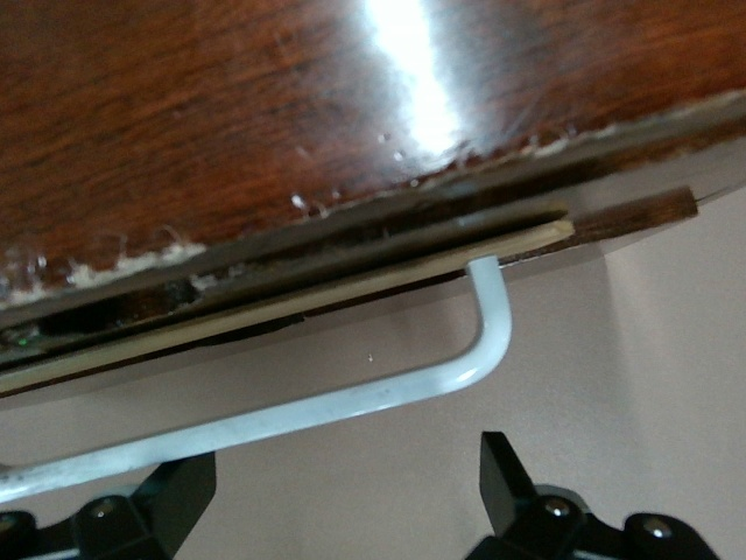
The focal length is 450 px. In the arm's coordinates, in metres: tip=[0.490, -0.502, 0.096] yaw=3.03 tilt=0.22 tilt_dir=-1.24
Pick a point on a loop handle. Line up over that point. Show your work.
Loop handle: at (349, 401)
Going straight down, the gripper lands at: (377, 408)
Gap right in the picture ≈ 0.008 m (as if seen from straight overhead; perspective puts the point's pixel left of the landing spot)
Gap up in the picture ≈ 0.027 m
Picture right, in the arm's axes = (cos(yaw), sin(yaw)) = (cos(3.03), sin(3.03)) = (-0.994, 0.111)
Picture up, in the arm's axes = (-sin(yaw), cos(yaw)) = (-0.111, -0.994)
Move = gap right × picture right + gap up × picture up = 0.008 × (-0.994, 0.111) + 0.027 × (-0.111, -0.994) = (-0.011, -0.026) m
Goal = tip + move = (0.490, -0.502) + (-0.011, -0.026) = (0.479, -0.528) m
Length of the move = √((-0.011)² + (-0.026)²) = 0.028 m
Lined up already (within 0.02 m)? 0.028 ≥ 0.02, so no
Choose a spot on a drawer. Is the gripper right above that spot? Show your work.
Drawer: at (291, 306)
Going straight down, the gripper lands at: (377, 408)
Gap right in the picture ≈ -0.005 m
Gap up in the picture ≈ 0.052 m
Picture right, in the arm's axes = (cos(yaw), sin(yaw)) = (cos(3.03), sin(3.03)) = (-0.994, 0.111)
Picture up, in the arm's axes = (-sin(yaw), cos(yaw)) = (-0.111, -0.994)
Move = gap right × picture right + gap up × picture up = -0.005 × (-0.994, 0.111) + 0.052 × (-0.111, -0.994) = (-0.001, -0.052) m
Goal = tip + move = (0.490, -0.502) + (-0.001, -0.052) = (0.489, -0.554) m
Length of the move = √((-0.001)² + (-0.052)²) = 0.052 m
Lined up (within 0.02 m)? 0.052 ≥ 0.02, so no
